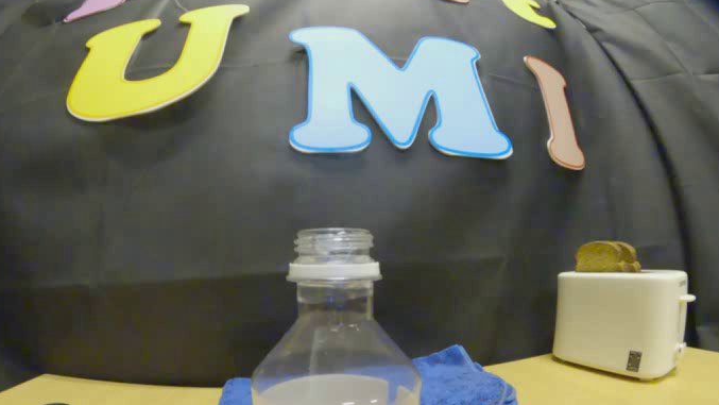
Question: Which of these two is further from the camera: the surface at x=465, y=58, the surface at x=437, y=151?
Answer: the surface at x=465, y=58

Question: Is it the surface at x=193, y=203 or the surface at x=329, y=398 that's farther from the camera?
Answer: the surface at x=193, y=203

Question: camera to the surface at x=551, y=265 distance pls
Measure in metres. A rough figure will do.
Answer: 0.55m

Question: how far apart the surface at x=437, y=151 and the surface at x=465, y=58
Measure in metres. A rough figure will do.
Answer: 0.28m

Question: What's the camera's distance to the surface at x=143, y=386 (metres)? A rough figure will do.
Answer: 0.37m

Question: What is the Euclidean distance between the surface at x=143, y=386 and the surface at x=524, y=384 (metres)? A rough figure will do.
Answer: 0.59m

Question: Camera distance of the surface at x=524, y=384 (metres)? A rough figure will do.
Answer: 0.38m

